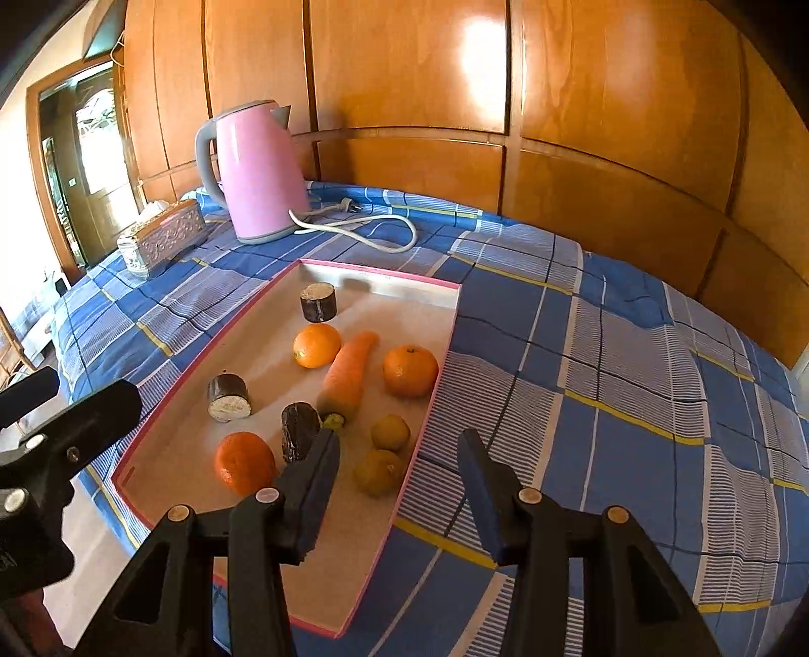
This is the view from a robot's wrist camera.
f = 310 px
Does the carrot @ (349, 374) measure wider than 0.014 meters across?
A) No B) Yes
B)
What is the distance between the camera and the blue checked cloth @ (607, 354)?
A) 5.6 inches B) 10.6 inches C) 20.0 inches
B)
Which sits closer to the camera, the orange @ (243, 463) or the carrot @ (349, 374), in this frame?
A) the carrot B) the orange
B)
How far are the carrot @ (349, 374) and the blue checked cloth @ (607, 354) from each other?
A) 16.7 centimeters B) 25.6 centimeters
B)
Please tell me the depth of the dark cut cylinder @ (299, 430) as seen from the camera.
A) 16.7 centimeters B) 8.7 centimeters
A)
